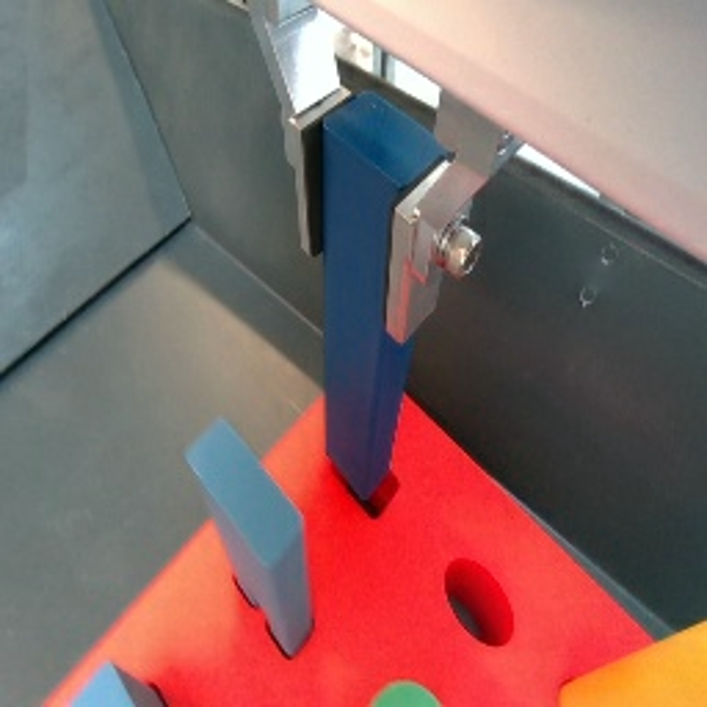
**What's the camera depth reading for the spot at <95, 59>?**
370 millimeters

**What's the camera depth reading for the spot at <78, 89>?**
361 millimeters

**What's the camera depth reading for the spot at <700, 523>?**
233 millimeters

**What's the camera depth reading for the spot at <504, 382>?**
276 millimeters

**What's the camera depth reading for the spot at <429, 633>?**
208 millimeters

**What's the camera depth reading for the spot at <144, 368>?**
332 millimeters

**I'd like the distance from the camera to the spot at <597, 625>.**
212 millimeters

